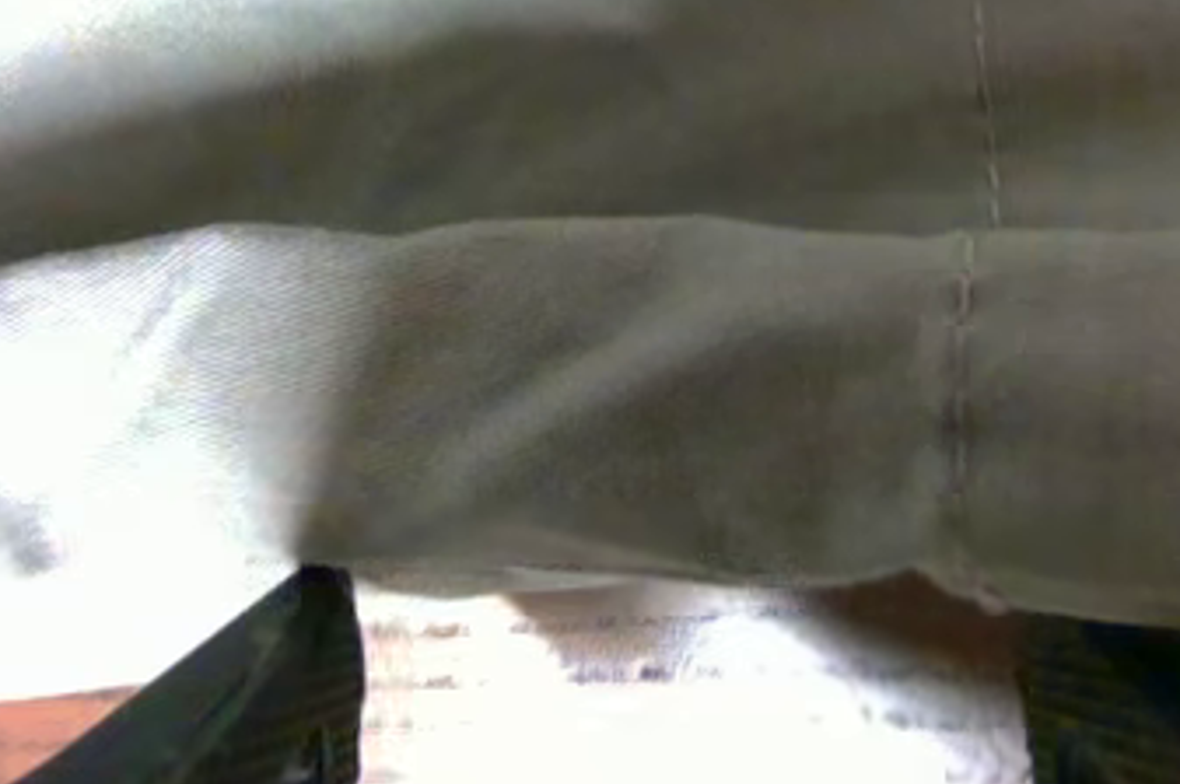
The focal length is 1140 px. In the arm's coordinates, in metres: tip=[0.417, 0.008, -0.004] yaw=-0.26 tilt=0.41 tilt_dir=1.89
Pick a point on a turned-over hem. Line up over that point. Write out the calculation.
Turned-over hem: at (621, 432)
Where the gripper would land: (701, 612)
Offset right in the image ≈ -0.006 m
Offset up in the image ≈ 0.018 m
Image right, in the arm's axes = (cos(yaw), sin(yaw)) = (cos(-0.26), sin(-0.26)) = (0.966, -0.257)
Image up, in the arm's axes = (-sin(yaw), cos(yaw)) = (0.257, 0.966)
Move = offset right · image right + offset up · image up = -0.006 · (0.966, -0.257) + 0.018 · (0.257, 0.966) = (-0.001, 0.019) m
Goal = tip + move = (0.417, 0.008) + (-0.001, 0.019) = (0.416, 0.027) m
Distance to move = √((-0.001)² + 0.019²) = 0.019 m
Already lined up (within 0.02 m)? 0.019 < 0.02, so yes
